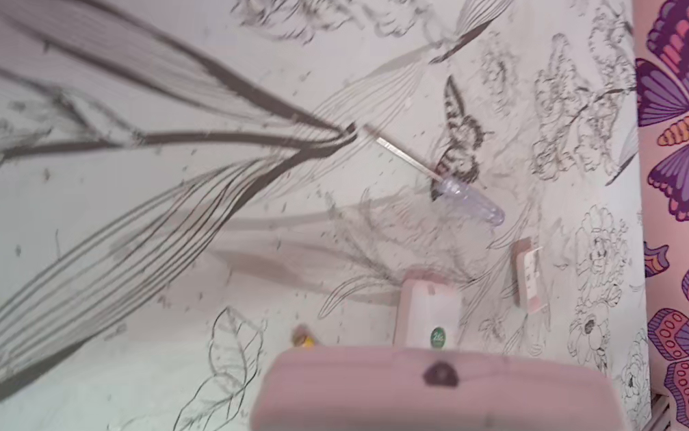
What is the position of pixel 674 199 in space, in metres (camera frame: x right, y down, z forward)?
(0.467, -0.024, 0.583)

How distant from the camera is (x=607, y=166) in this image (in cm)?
51.0

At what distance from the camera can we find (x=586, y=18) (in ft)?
1.588

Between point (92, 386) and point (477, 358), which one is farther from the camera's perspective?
point (92, 386)

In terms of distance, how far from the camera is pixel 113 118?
236 millimetres

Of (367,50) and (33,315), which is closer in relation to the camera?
(33,315)

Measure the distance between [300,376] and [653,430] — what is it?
75.4 centimetres

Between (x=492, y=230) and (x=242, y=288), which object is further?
(x=492, y=230)

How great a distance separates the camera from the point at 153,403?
0.238m

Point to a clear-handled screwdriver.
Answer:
(440, 173)

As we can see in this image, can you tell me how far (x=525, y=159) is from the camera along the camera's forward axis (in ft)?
1.359

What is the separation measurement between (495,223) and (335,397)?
341mm

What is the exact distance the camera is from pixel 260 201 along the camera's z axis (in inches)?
10.70

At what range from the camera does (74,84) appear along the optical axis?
22.9 cm

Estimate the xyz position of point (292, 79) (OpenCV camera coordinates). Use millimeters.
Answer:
(-27, -72, 285)

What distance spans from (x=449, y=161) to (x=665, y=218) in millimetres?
450

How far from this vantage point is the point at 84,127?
0.752 feet

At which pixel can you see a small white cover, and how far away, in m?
(531, 282), 0.412 m

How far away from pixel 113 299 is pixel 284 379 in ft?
0.635
